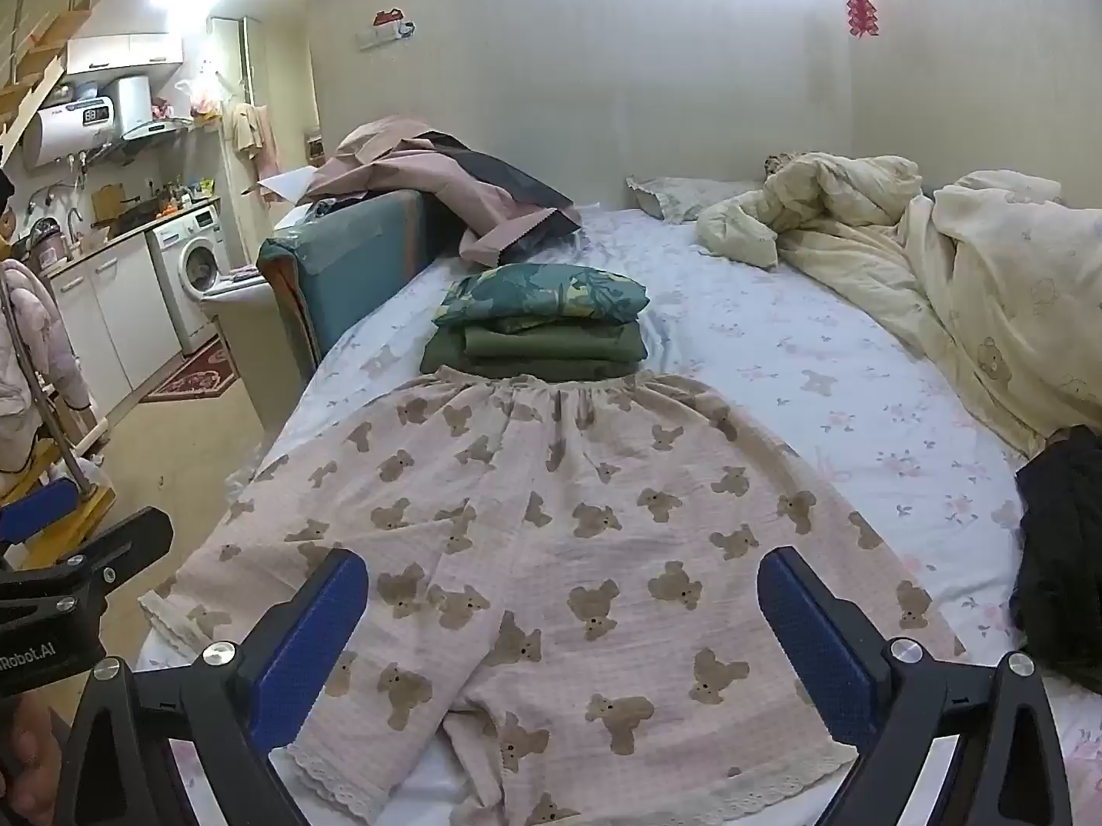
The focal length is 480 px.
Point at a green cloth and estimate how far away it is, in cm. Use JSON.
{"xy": [515, 289], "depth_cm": 62.4}
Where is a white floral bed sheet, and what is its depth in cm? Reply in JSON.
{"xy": [874, 417], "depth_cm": 47.1}
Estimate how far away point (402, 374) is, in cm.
62.4
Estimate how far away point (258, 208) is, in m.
2.476
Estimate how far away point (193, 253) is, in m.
2.026
